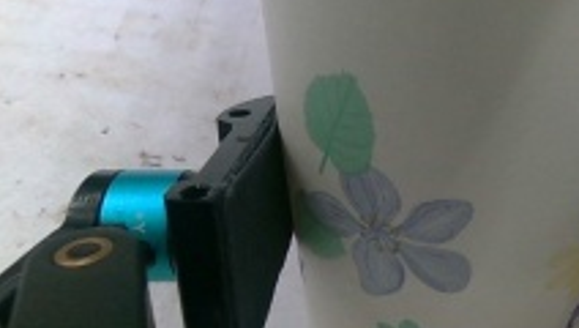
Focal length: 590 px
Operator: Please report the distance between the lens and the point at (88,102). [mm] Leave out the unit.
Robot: 235
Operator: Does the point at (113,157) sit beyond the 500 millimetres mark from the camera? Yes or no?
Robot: No
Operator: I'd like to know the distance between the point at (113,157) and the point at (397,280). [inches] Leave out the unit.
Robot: 6
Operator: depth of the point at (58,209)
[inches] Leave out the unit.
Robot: 9
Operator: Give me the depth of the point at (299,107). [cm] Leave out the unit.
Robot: 8
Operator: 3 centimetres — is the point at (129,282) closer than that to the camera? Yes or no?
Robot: No
